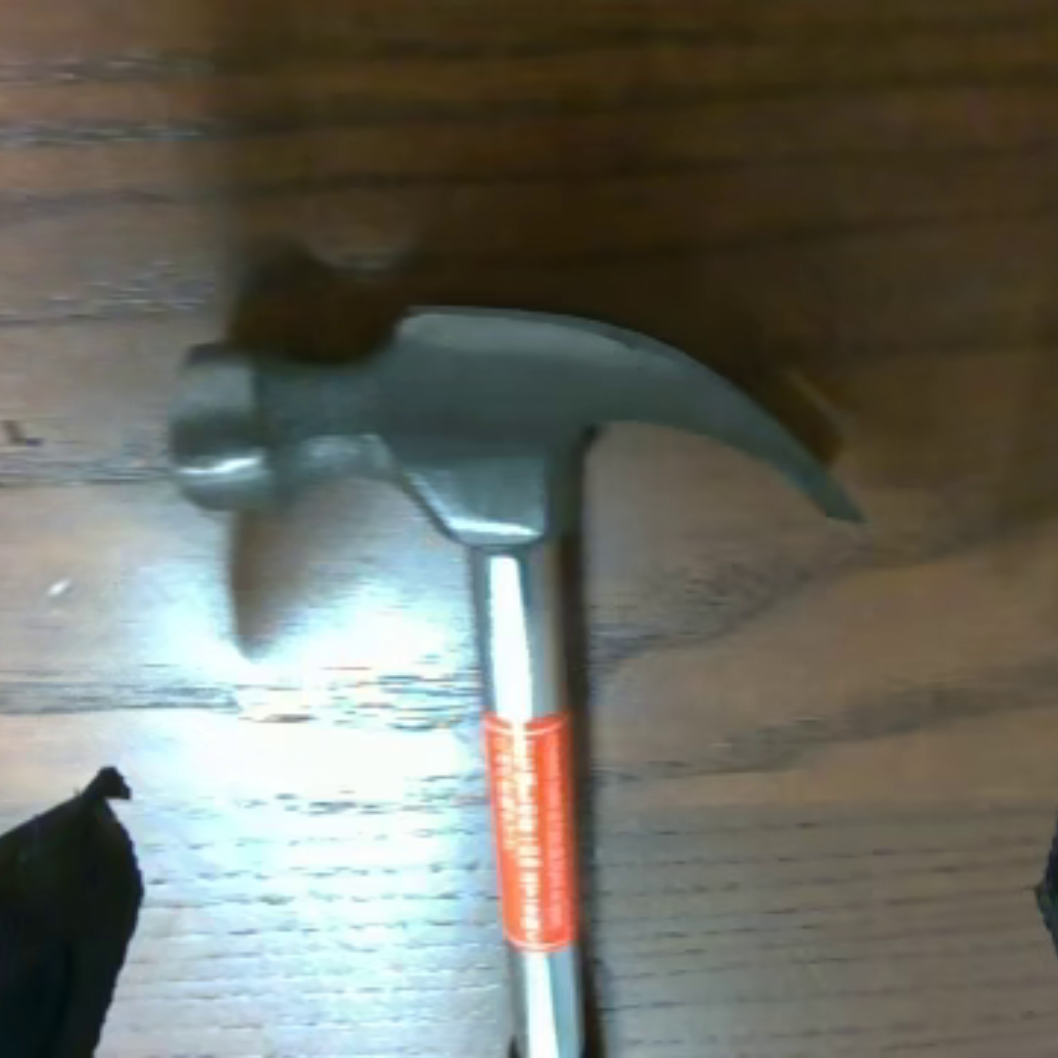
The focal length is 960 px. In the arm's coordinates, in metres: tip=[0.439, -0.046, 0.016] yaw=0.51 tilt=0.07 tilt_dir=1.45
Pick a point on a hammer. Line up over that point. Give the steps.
Hammer: pixel (456, 415)
Spot straight below the gripper: (575, 781)
Gap right in the picture ~ -0.011 m
Gap up in the picture ~ 0.044 m
Picture right, in the arm's axes = (cos(yaw), sin(yaw)) = (cos(0.51), sin(0.51)) = (0.873, 0.488)
Picture up, in the arm's axes = (-sin(yaw), cos(yaw)) = (-0.488, 0.873)
Move = gap right * picture right + gap up * picture up = -0.011 * (0.873, 0.488) + 0.044 * (-0.488, 0.873) = (-0.031, 0.033) m
Target = tip + move = (0.439, -0.046) + (-0.031, 0.033) = (0.408, -0.013) m
Distance to move = sqrt((-0.031)**2 + 0.033**2) = 0.045 m
Lined up already (within 0.02 m)? 0.045 >= 0.02, so no
